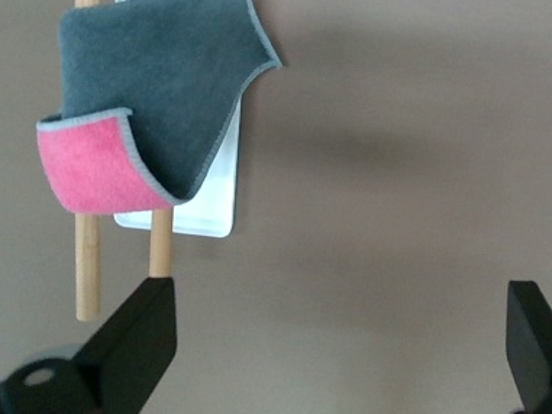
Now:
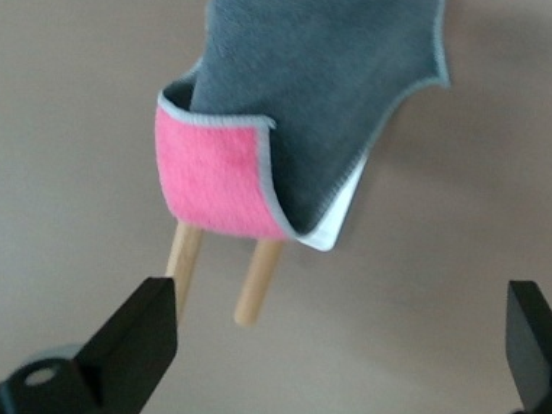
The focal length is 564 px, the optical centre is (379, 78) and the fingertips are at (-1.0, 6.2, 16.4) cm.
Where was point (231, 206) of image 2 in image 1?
[112, 185]
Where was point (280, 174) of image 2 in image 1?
[149, 154]
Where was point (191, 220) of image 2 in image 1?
[84, 209]
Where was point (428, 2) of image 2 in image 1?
out of view
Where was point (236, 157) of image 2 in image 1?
[105, 142]
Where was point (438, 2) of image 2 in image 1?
out of view
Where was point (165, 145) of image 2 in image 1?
[49, 156]
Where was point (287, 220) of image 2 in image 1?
[165, 190]
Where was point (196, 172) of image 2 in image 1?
[76, 165]
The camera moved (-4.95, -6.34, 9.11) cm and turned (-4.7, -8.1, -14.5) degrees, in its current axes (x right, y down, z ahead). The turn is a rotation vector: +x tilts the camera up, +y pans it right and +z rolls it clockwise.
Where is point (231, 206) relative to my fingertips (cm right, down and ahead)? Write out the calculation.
In image 1: (112, 185)
Lens distortion: small
Without the rotation = (112, 185) rotated by (4.7, 8.1, 14.5) degrees = (194, 78)
Parallax in y = 78 - 206 = -128 px
Pixels from centre = 78 - 78 = 0 px
Depth = (focal length * move down - pixels from centre * move ahead) / parallax = (564 * (-6.34) - 0 * 9.11) / (-128) = (-3575.76 - 0) / (-128) = -3575.76 / (-128) = 27.9 cm
Right of the camera = (x - centre x) * depth / focal length = (231 - 379) * 27.9 / 564 = -7.3 cm
Down from the camera = (y - centre y) * depth / focal length = (206 - 78) * 27.9 / 564 = 6.3 cm
Offset = (right, down, depth) - fingertips = (-7.3, 6.3, 27.9) - (-1.0, 6.2, 16.4) = (-6.3, 0.1, 11.5) cm
Is that point where the fingertips would close? no
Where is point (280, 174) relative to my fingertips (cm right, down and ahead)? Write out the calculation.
In image 1: (149, 154)
Lens distortion: small
Without the rotation = (149, 154) rotated by (4.7, 8.1, 14.5) degrees = (232, 58)
Parallax in y = 58 - 174 = -116 px
Pixels from centre = 58 - 78 = -20 px
Depth = (focal length * move down - pixels from centre * move ahead) / parallax = (564 * (-6.34) - (-20) * 9.11) / (-116) = (-3575.76 - (-182.2)) / (-116) = -3393.56 / (-116) = 29.3 cm
Right of the camera = (x - centre x) * depth / focal length = (280 - 379) * 29.3 / 564 = -5.1 cm
Down from the camera = (y - centre y) * depth / focal length = (174 - 78) * 29.3 / 564 = 5.0 cm
Offset = (right, down, depth) - fingertips = (-5.1, 5.0, 29.3) - (-1.0, 6.2, 16.4) = (-4.1, -1.2, 12.9) cm
Is that point where the fingertips would close? no
